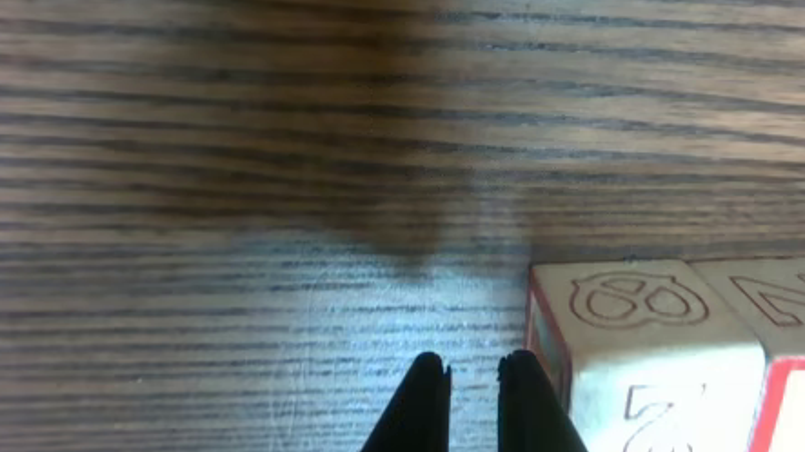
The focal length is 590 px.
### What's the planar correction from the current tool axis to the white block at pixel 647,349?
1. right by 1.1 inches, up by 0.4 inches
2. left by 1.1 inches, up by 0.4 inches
1

